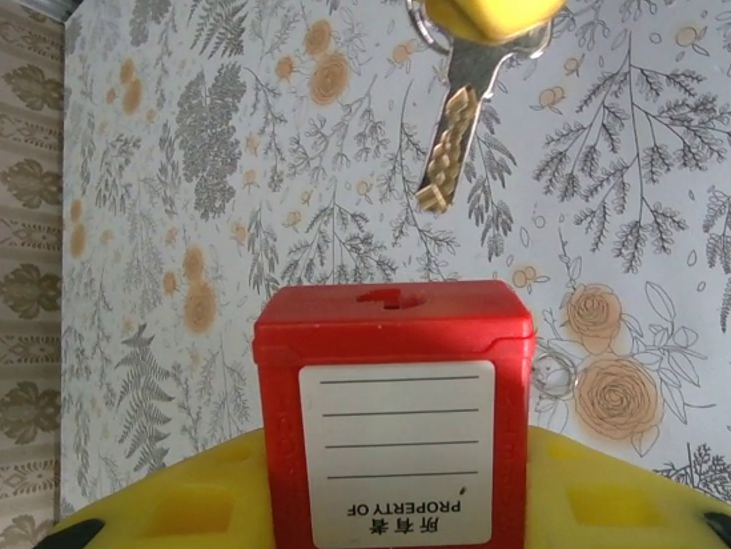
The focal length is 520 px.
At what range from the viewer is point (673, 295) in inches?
8.97

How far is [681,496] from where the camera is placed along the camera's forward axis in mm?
65

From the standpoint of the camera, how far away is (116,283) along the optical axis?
55.6cm

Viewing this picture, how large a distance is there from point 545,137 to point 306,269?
0.616 ft

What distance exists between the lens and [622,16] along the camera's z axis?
25.6 centimetres

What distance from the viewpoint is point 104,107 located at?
0.627 meters

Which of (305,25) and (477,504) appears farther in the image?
(305,25)

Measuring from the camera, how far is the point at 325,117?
1.266 ft

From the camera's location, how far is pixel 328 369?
0.070 meters

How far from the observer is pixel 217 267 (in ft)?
1.470

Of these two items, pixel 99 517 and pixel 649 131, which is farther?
pixel 649 131

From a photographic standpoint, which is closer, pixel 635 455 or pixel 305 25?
pixel 635 455

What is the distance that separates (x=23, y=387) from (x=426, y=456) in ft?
2.213

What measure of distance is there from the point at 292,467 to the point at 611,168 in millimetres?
235

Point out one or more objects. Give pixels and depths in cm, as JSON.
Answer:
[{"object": "key", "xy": [452, 135], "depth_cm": 9.2}, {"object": "red padlock", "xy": [394, 428], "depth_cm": 7.1}]

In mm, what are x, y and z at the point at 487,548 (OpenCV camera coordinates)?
(18, 40, 75)

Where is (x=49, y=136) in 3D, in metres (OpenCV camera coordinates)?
(-0.422, -0.185, 0.711)

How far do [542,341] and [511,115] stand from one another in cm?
12.8
